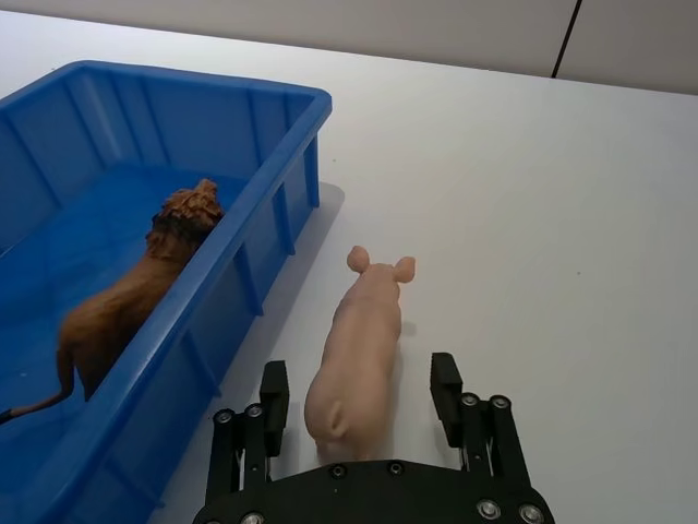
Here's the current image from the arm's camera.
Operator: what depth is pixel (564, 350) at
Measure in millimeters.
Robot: 213 millimeters
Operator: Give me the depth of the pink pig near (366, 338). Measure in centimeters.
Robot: 15.7 centimeters
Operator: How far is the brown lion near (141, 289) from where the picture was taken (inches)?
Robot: 6.7 inches
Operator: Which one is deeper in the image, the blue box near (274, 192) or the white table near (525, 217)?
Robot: the white table
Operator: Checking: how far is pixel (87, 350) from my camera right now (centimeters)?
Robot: 15.8 centimeters
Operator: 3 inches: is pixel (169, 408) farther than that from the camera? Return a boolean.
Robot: true
